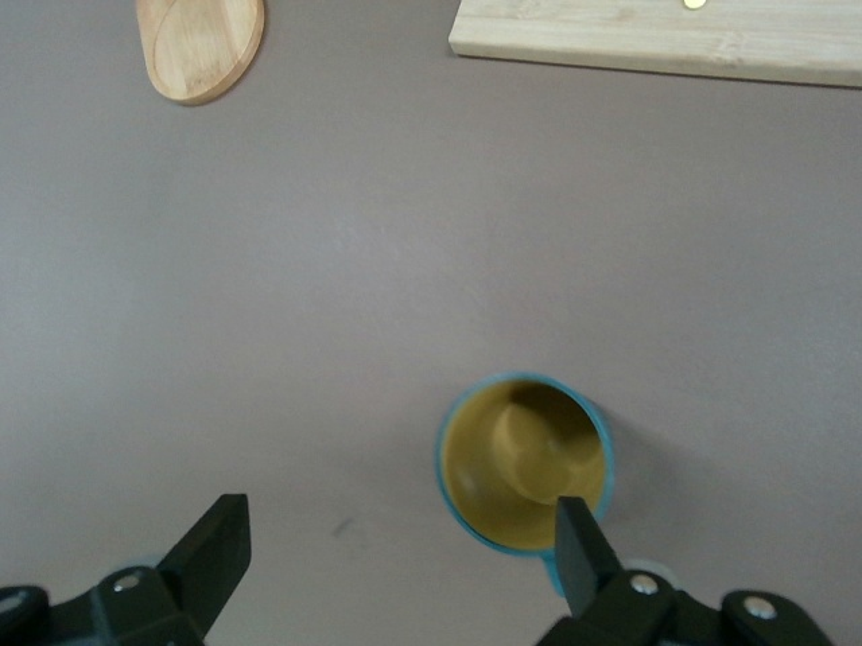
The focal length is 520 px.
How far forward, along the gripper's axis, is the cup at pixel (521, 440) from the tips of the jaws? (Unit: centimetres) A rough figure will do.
approx. 16 centimetres
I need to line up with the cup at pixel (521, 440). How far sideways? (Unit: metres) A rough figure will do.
right 0.06 metres
